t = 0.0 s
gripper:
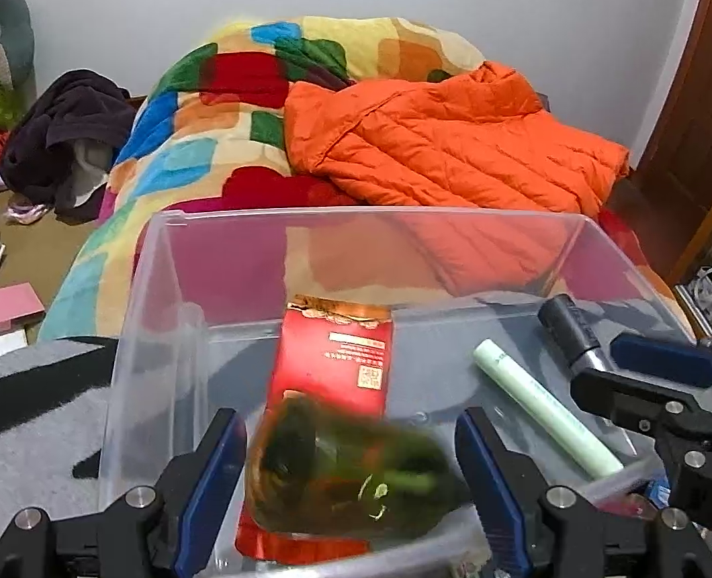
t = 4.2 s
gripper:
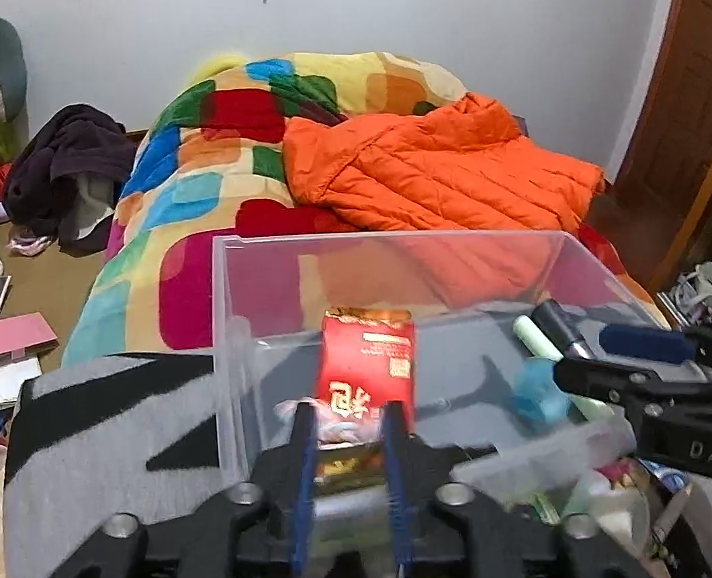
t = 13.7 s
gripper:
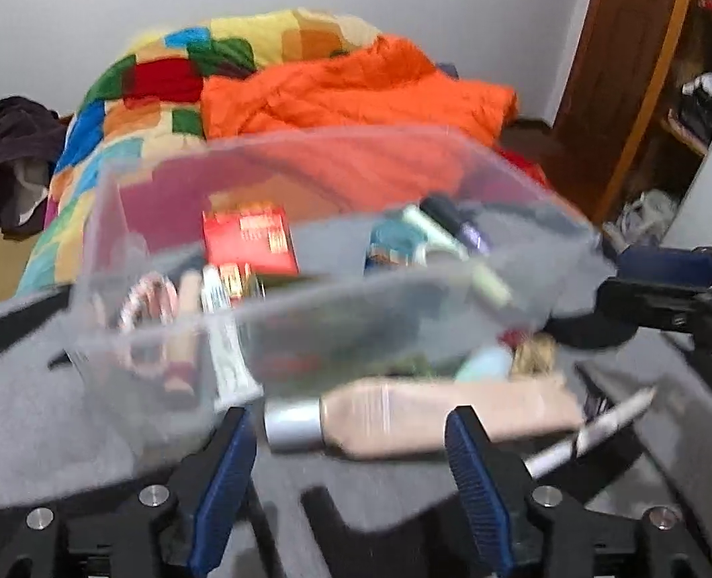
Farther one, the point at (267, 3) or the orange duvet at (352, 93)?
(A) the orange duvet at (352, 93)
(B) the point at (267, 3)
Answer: (B) the point at (267, 3)
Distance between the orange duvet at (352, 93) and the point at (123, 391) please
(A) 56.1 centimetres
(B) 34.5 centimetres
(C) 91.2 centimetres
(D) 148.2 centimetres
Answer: (A) 56.1 centimetres
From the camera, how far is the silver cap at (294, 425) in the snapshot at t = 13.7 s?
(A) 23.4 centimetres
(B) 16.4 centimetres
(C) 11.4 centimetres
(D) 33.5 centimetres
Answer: (B) 16.4 centimetres
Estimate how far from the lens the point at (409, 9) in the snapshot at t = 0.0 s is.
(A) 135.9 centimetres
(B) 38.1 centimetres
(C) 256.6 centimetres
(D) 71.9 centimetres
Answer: (A) 135.9 centimetres
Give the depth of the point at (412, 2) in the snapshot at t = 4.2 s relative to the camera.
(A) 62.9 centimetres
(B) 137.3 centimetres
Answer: (B) 137.3 centimetres
